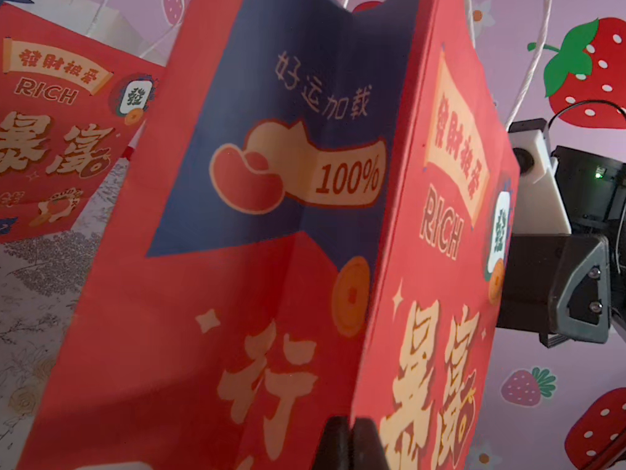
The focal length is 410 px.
**Question:** In this picture, how far from the camera is the surface at (219,218) in inches? Answer in a sentence.
**Answer:** The depth is 4.0 inches.

**Question:** Find the distance between the surface at (267,50) and the camera. Use inches. Tell me briefly.
**Answer:** 4.1 inches, roughly.

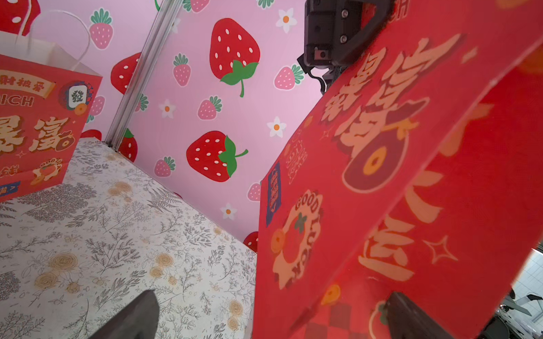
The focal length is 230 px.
**Question:** In this picture, how far from the camera is the surface at (50,269) in inches? Answer in a sentence.
**Answer:** The depth is 15.9 inches.

**Question:** Find the distance between the surface at (196,193) and the camera. Use inches. Tell me briefly.
**Answer:** 32.7 inches, roughly.

